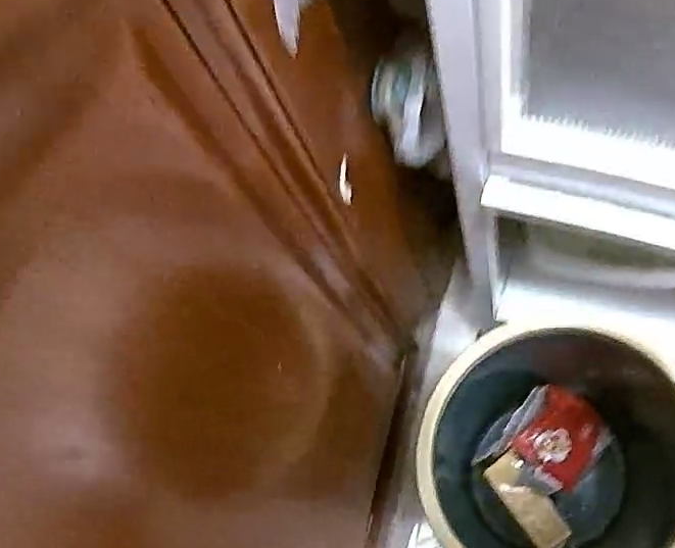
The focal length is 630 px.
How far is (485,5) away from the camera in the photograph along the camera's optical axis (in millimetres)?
239

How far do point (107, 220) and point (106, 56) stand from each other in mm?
46

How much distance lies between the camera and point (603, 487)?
656 mm

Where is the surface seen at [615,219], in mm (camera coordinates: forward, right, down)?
(365, 168, -38)

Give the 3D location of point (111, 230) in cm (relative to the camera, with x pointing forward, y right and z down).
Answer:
(17.7, -6.6, -1.5)

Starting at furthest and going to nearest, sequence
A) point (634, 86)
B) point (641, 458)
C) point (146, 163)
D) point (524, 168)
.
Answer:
point (641, 458) → point (524, 168) → point (634, 86) → point (146, 163)

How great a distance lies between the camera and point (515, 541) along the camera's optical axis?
657 millimetres

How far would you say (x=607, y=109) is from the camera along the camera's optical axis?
287mm

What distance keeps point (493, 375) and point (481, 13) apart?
453 mm

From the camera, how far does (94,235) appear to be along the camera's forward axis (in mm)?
171

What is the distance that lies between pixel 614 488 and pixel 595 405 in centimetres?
10.2

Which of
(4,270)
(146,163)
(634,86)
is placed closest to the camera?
(4,270)

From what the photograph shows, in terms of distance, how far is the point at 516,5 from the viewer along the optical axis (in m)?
0.24

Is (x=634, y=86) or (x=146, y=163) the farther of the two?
(x=634, y=86)

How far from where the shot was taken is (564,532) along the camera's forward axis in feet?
2.10

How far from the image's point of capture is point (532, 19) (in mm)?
247

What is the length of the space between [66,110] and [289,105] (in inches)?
4.82

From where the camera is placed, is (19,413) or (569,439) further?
(569,439)

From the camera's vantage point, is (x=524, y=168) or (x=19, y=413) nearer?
(x=19, y=413)

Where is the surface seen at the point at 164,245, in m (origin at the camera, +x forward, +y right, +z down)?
(0.206, -0.058, -0.011)

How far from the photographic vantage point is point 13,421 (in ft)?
0.49

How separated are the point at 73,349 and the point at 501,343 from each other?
17.81 inches

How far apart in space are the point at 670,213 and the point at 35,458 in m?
0.35
